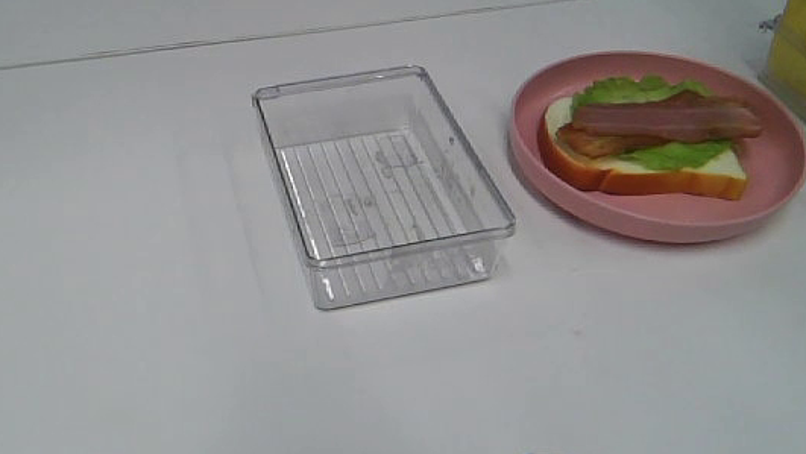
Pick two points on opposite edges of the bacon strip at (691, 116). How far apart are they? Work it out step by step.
True size ≈ 13.4 cm
Edge pixels: (573, 116), (756, 116)
Size in pixels = 756 - 573 = 183 px
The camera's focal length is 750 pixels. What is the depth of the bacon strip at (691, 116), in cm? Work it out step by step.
Depth = focal length × true size / size in pixels = 750 × 13.4 / 183 = 54.9 cm
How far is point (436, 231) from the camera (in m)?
0.526
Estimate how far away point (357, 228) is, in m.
0.528
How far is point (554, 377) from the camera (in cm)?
44.4
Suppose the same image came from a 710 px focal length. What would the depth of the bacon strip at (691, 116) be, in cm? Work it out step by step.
Depth = focal length × true size / size in pixels = 710 × 13.4 / 183 = 52.0 cm
